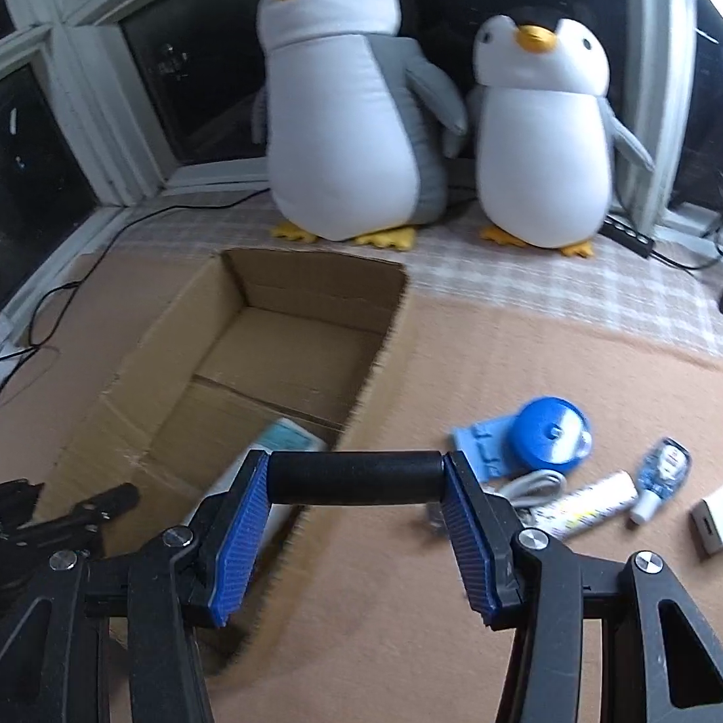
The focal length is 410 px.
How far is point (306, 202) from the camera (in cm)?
35.1
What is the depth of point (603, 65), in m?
0.200
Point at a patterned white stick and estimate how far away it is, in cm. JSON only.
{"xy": [592, 504], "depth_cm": 18.6}
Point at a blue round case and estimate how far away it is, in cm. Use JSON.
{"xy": [550, 438], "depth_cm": 20.9}
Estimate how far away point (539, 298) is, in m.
0.299
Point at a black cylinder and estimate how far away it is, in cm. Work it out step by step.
Position in the image: (356, 475)
Edge pixels: (355, 451), (356, 506)
Apparent size = √((356 − 355)² + (506 − 451)²) = 55 px
True size ≈ 1.6 cm
Distance from the camera = focal length × true size ÷ apparent size = 410 × 1.6 ÷ 55 = 11.9 cm
